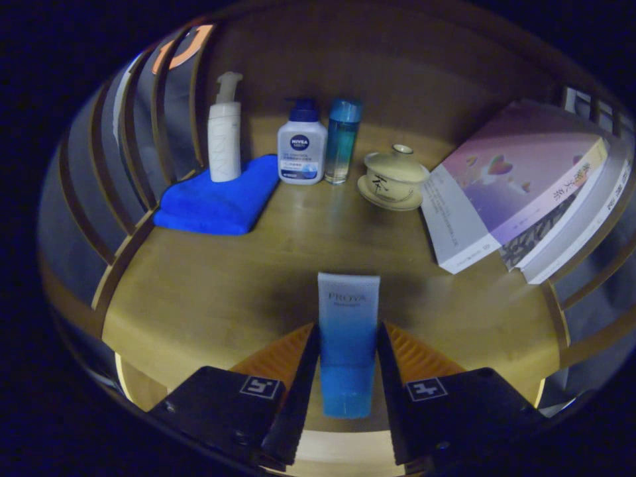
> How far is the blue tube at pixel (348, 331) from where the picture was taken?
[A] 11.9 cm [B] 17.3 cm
A
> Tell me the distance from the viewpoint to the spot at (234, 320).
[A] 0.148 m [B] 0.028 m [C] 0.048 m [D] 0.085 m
A
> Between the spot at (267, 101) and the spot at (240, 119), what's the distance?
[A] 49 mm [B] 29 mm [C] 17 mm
A
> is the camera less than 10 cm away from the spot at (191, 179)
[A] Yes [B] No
B
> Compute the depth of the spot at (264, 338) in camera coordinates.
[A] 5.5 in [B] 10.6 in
A
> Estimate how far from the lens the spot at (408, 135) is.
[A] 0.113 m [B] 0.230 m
B
